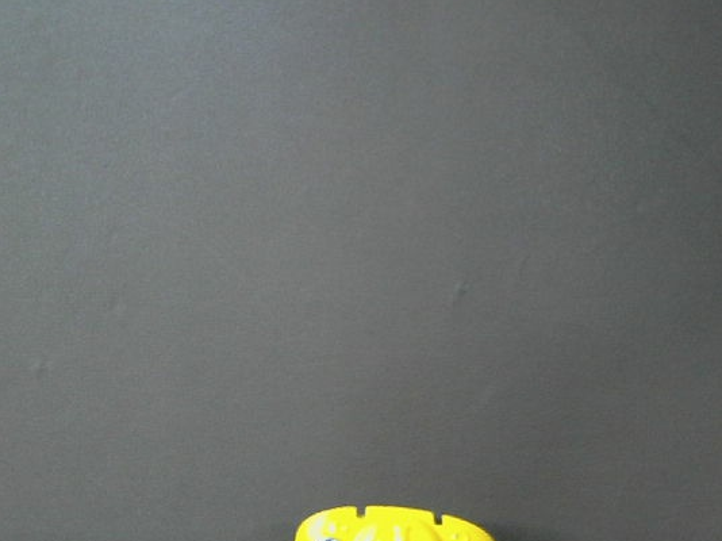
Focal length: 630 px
Work out how far the spot at column 360, row 341 is from the camera's viewpoint.
Answer: I'd say 18.8cm.
How far from the camera would you say the spot at column 22, row 52 is?
Answer: Roughly 19.5cm.
How far off is the spot at column 295, row 264 from whoever took this picture?
Answer: Somewhere near 19.0cm.
how far between the spot at column 360, row 341 and the spot at column 394, row 194
Answer: Approximately 4.6cm.
Kindly provide the distance between the spot at column 567, row 479 and the spot at column 295, row 264.
Answer: Just about 10.2cm.
